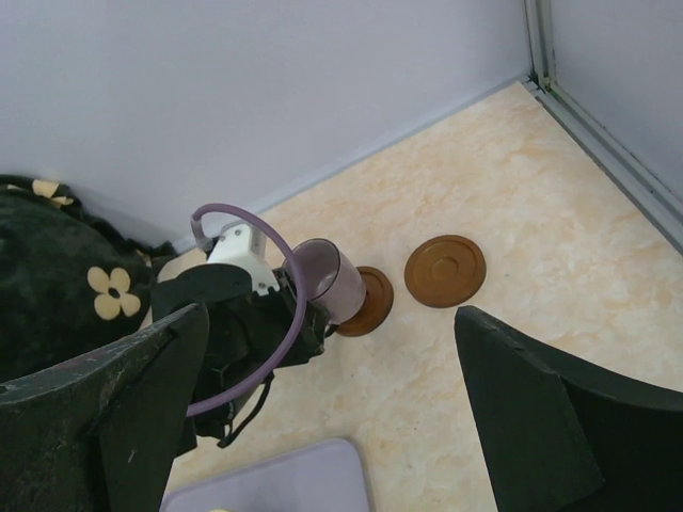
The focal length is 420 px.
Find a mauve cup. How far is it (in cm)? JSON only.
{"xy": [335, 287], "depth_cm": 49.5}
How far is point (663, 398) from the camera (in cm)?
6.9
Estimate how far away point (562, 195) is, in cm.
55.2
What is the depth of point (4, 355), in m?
0.619
